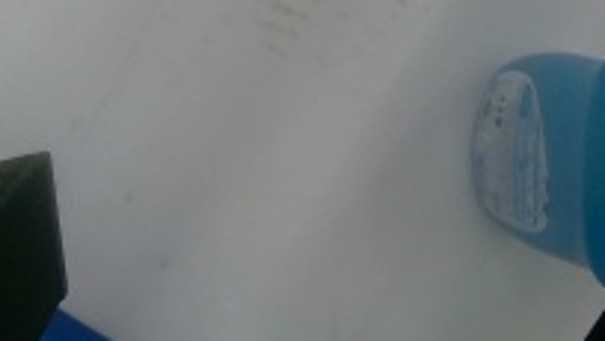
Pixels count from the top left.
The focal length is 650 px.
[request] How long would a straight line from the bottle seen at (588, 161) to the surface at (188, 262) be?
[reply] I get 22.9 cm.
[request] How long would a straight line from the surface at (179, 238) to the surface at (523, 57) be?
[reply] I get 20.5 cm.
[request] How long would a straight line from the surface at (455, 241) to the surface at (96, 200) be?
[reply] I get 20.0 cm.
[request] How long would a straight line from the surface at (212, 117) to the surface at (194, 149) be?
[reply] I get 2.1 cm.
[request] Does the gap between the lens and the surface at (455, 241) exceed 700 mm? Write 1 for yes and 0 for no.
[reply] 0
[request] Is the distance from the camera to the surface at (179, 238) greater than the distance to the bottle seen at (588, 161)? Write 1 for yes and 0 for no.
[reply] 1
